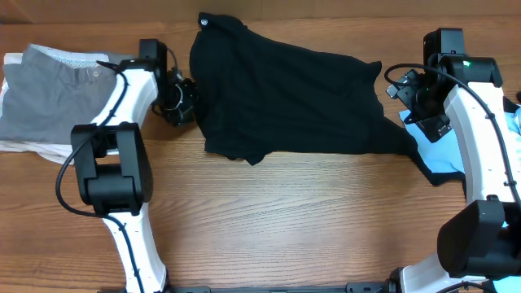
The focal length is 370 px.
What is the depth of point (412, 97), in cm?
71.1
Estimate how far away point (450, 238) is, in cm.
48.2
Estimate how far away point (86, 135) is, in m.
0.519
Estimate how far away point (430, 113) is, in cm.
67.6
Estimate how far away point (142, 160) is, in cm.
54.6
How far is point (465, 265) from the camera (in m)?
0.457
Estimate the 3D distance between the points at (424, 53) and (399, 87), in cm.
10.9
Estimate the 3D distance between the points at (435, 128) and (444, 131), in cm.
3.0
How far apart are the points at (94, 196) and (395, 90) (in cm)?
58.4
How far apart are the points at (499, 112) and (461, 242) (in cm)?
18.1
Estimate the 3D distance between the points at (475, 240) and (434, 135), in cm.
32.9
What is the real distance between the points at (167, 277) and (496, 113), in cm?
61.0
